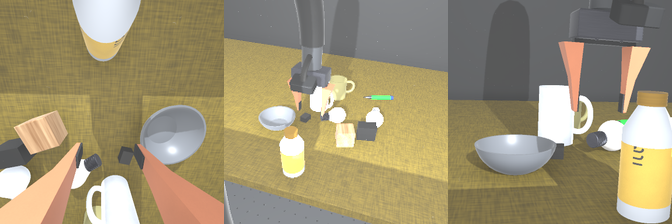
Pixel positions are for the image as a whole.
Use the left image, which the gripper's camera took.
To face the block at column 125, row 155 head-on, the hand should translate 4 cm right and 6 cm down.
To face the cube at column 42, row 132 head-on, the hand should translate 10 cm left and 1 cm up.
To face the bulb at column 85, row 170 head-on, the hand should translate 4 cm left and 7 cm down.
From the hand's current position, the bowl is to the right.
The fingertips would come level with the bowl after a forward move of 8 cm.
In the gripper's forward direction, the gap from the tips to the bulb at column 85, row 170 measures 4 cm.
